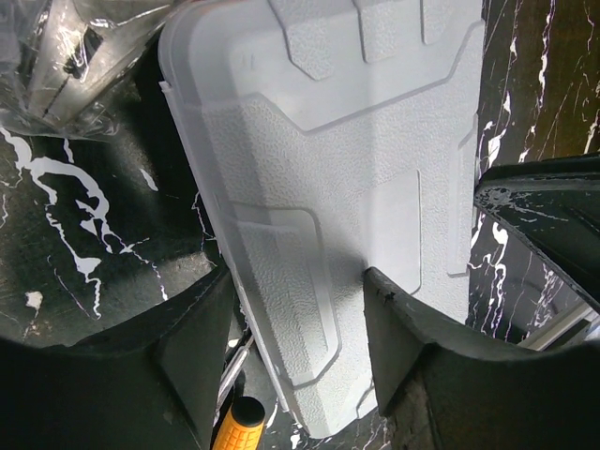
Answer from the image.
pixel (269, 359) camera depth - 16 centimeters
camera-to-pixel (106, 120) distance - 12 centimeters
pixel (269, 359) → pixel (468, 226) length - 11 centimeters
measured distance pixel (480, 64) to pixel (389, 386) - 12 centimeters
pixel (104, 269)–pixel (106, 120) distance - 6 centimeters
